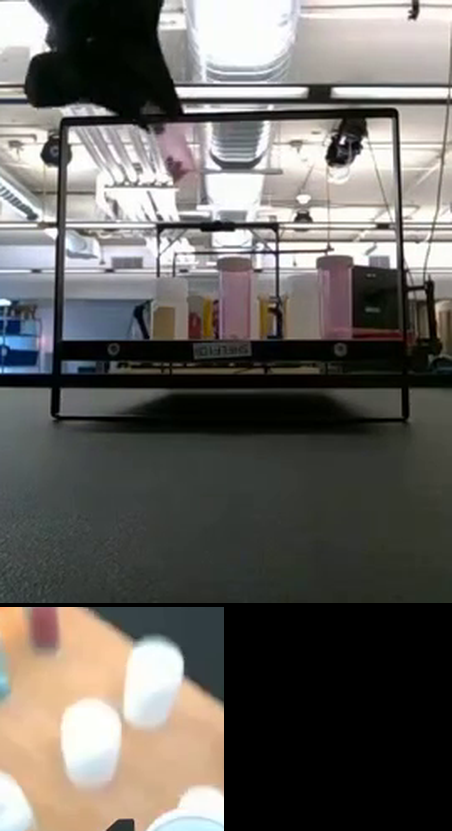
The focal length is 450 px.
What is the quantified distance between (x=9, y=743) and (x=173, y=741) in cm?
11.1

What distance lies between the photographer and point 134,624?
41.1 cm

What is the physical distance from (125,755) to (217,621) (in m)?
0.187

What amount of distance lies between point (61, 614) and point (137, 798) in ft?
0.514

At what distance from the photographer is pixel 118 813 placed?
0.929ft

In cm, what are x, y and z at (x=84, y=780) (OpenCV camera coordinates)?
(-1.6, 3.9, 28.0)

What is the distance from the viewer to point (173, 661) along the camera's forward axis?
0.268 metres

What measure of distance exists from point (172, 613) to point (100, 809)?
21.6 centimetres

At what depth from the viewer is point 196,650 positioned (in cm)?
40.3

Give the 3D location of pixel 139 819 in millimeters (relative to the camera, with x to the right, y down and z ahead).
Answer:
(18, 64, 282)

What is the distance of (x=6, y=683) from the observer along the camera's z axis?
313 millimetres

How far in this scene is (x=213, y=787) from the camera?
295 millimetres

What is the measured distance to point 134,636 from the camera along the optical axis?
0.405 metres

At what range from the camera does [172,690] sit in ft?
0.910

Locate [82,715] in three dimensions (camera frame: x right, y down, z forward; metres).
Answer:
(-0.016, -0.001, 0.246)

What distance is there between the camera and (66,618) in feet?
1.162
